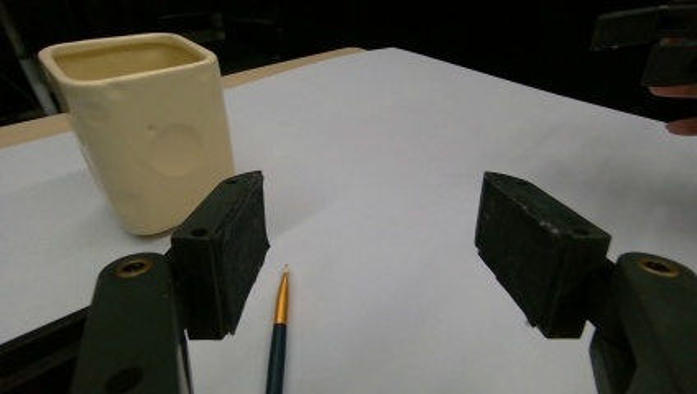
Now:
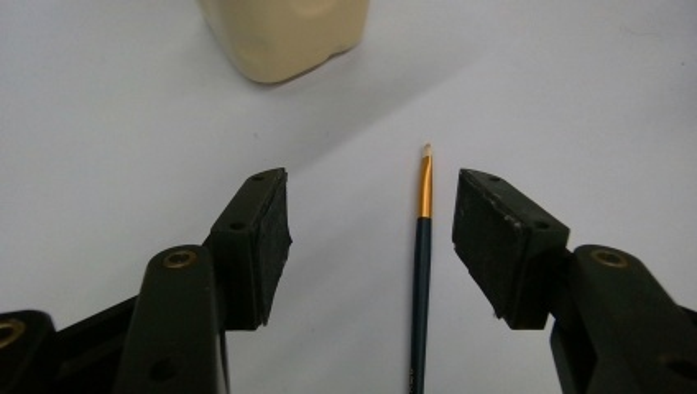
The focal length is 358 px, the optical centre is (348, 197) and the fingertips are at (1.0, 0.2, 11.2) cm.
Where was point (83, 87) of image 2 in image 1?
out of view
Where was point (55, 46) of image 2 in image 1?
out of view
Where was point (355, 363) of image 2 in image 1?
out of view
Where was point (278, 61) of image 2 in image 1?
[150, 214]
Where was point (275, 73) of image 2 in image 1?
[149, 224]
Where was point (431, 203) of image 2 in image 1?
[286, 311]
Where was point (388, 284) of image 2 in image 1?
out of view
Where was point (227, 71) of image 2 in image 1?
[116, 232]
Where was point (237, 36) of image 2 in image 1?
[114, 194]
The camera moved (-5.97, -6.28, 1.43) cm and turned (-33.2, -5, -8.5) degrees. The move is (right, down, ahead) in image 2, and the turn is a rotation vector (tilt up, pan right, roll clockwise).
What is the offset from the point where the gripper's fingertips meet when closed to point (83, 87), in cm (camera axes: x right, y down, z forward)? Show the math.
Match in image 1: out of view, so can't triangulate
Depth ≈ 19.6 cm
Right of the camera ≈ -14.7 cm
Down from the camera ≈ -6.1 cm
Offset = (right, down, depth) − fingertips = (-14.7, -6.1, 19.6) − (1.0, 0.2, 11.2) = (-15.7, -6.3, 8.4) cm
Between the fingers? no
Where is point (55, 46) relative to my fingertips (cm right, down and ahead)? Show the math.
Match in image 1: out of view, so can't triangulate
Depth ≈ 20.4 cm
Right of the camera ≈ -16.9 cm
Down from the camera ≈ -8.7 cm
Offset = (right, down, depth) − fingertips = (-16.9, -8.7, 20.4) − (1.0, 0.2, 11.2) = (-17.9, -8.9, 9.2) cm
Between the fingers? no
